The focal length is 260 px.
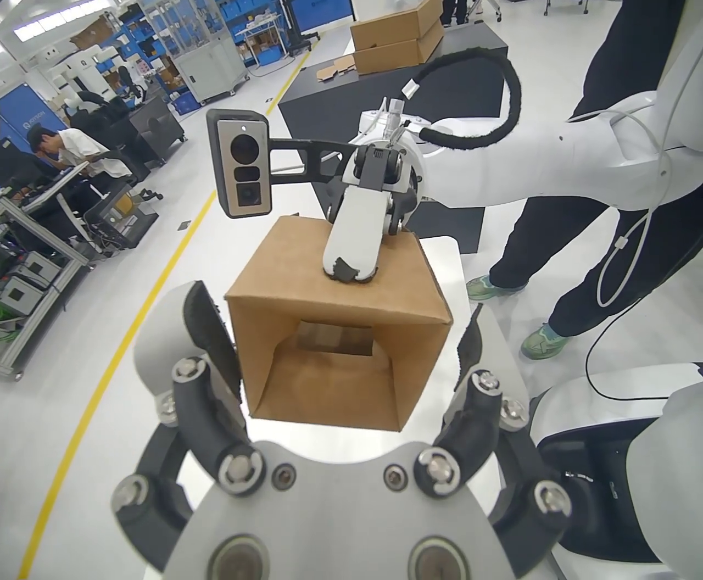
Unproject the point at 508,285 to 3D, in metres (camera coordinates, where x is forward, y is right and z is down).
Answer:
(1.146, 0.731, -0.034)

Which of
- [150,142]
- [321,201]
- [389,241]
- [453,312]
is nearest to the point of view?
[389,241]

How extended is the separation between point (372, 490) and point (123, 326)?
2398mm

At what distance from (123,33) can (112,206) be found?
433.0 centimetres

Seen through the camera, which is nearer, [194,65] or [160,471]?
[160,471]

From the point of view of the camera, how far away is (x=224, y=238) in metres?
2.076

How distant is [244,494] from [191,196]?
3.238m

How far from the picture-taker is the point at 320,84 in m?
0.890

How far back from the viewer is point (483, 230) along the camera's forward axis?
1.452 m

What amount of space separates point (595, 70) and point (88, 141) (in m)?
3.242

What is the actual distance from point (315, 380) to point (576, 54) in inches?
154.82

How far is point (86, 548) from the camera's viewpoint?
1.045 metres

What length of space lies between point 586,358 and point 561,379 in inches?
4.63

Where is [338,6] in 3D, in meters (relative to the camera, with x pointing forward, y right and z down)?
(4.623, -0.102, -5.455)

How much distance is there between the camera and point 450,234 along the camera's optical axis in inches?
52.21

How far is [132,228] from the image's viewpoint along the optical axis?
2.442 m

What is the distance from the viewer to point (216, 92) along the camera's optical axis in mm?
4355

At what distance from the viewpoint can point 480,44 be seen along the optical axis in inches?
28.50

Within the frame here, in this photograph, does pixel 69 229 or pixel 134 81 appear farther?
pixel 134 81

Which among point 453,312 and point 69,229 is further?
point 69,229

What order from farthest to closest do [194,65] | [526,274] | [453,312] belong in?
1. [194,65]
2. [526,274]
3. [453,312]

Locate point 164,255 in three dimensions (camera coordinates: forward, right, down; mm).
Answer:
(2205, -1534, -330)

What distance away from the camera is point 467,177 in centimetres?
25.3
